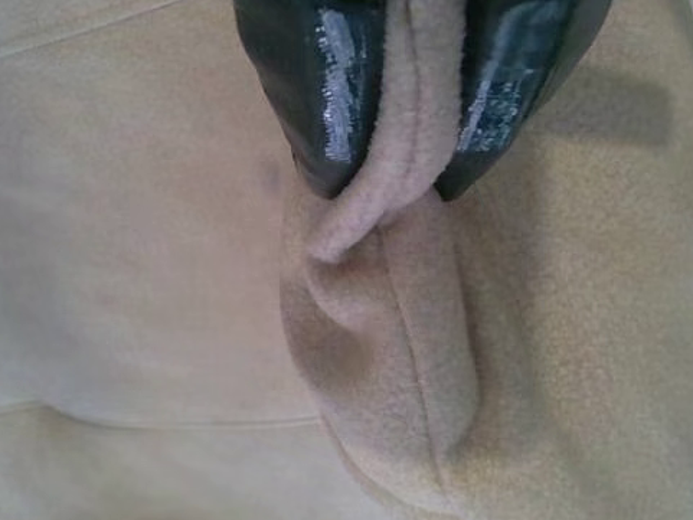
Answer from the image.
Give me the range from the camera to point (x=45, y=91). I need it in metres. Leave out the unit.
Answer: 0.280
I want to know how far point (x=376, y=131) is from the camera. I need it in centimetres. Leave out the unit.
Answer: 6.6
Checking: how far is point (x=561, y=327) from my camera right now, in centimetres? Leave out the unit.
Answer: 11.5
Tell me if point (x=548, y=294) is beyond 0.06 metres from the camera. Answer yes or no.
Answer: yes
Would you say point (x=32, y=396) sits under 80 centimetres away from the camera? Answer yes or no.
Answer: yes
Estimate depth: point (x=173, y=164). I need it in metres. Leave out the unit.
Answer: 0.287
